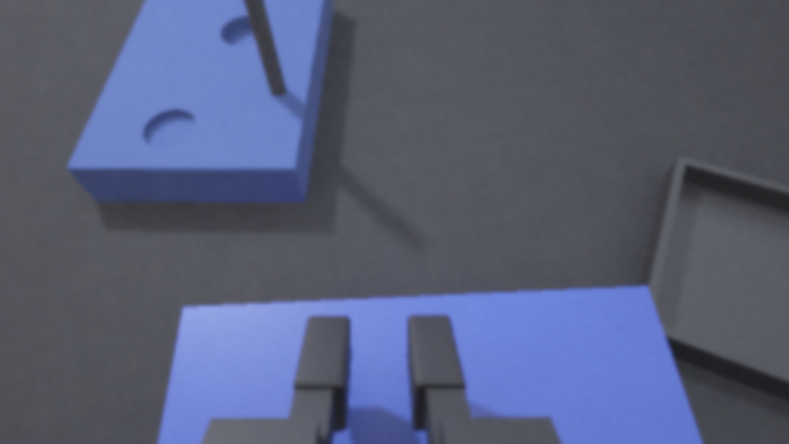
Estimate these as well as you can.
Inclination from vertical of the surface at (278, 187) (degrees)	0°
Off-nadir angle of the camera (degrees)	34°
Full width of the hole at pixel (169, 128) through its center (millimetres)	22 mm
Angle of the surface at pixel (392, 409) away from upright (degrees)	90°
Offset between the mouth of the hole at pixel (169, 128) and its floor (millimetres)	4 mm
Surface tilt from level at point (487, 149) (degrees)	0°
